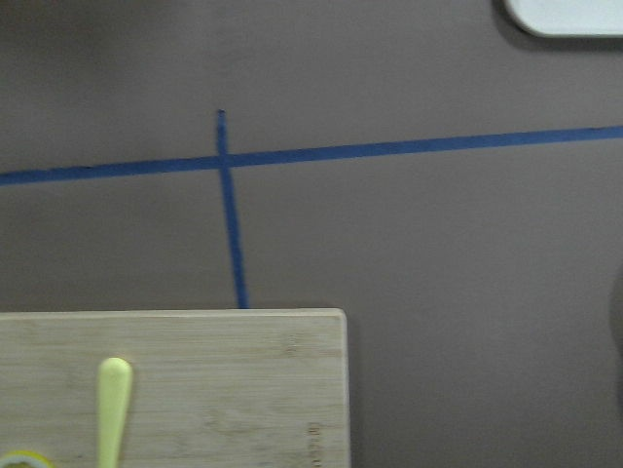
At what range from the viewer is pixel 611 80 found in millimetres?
366

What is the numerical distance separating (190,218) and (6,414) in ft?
0.653

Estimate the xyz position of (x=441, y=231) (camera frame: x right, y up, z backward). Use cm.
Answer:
(10.4, 0.4, -36.5)

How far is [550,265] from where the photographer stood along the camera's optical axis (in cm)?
37.4

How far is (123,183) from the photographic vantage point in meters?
0.346

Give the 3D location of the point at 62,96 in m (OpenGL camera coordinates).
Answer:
(-0.187, 0.105, -0.339)

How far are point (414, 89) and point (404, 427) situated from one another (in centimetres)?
27.4

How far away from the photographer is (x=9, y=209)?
342 mm

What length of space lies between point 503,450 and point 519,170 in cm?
23.5

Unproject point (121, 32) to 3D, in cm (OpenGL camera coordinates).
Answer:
(-14.3, 15.3, -33.8)

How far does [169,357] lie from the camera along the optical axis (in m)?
0.341

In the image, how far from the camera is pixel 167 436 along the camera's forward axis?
34.4 cm

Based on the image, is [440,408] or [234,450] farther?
[440,408]

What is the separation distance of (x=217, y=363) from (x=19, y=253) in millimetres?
172

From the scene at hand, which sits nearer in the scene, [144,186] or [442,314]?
[144,186]

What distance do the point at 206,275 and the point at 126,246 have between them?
0.215 feet

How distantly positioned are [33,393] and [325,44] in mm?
343

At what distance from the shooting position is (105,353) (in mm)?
337

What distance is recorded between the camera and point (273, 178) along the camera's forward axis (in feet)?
1.160

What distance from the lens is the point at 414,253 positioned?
365 mm
